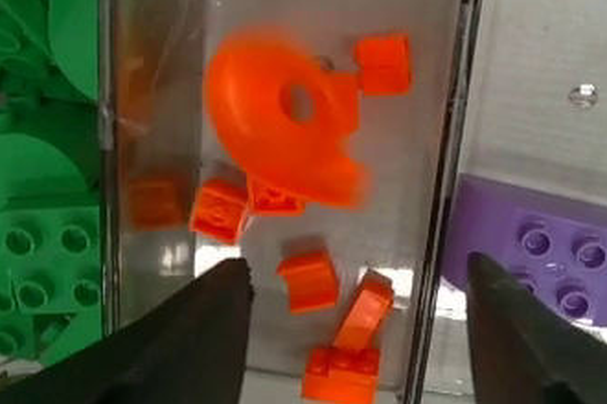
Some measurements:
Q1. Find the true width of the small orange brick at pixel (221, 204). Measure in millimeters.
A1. ~17 millimeters

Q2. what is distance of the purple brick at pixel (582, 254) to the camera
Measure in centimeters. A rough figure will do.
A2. ~21 centimeters

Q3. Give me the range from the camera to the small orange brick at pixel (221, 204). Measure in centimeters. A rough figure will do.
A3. ~22 centimeters

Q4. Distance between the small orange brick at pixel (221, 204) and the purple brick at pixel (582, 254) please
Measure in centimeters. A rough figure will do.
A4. ~11 centimeters

